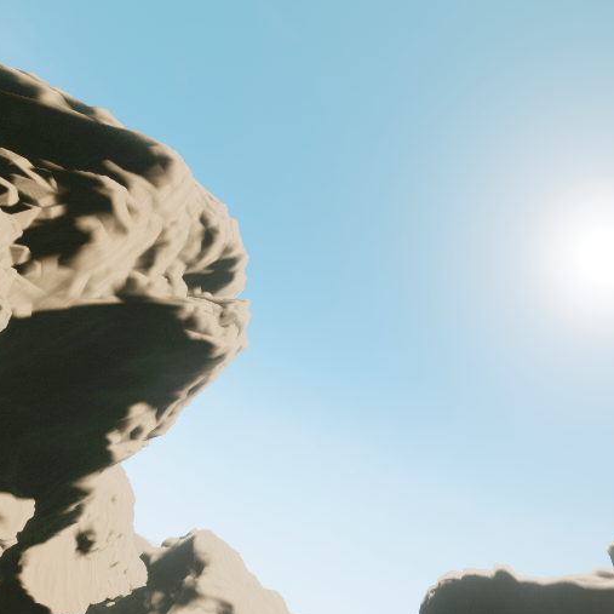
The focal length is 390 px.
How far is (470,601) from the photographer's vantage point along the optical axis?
4241 centimetres

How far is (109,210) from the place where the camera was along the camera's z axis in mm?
23886

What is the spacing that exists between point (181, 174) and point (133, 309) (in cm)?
1053

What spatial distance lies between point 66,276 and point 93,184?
569 cm

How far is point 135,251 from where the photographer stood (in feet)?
91.0

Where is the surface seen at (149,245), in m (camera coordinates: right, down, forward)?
(-11.42, -4.51, 28.76)

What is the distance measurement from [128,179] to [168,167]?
11.4 feet

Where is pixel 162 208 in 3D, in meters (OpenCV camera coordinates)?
(-10.22, -7.01, 28.11)

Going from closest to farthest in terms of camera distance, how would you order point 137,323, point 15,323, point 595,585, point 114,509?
point 15,323 → point 137,323 → point 595,585 → point 114,509

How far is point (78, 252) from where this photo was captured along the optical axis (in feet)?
75.6

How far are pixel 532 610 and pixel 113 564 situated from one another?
43.3 meters

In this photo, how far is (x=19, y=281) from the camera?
69.9ft

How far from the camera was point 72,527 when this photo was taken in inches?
1509

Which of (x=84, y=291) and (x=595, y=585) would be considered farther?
(x=595, y=585)

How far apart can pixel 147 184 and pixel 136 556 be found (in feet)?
178

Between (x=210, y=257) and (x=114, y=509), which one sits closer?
(x=210, y=257)

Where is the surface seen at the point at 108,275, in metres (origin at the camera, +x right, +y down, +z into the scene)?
(-13.11, -2.10, 26.25)

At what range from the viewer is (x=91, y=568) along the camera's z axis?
3805 centimetres

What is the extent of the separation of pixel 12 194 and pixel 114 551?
38.7 metres

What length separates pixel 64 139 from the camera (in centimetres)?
2364

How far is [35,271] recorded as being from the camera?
21807 millimetres

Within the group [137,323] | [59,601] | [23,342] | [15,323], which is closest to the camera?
[15,323]

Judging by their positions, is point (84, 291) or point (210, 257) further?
point (210, 257)
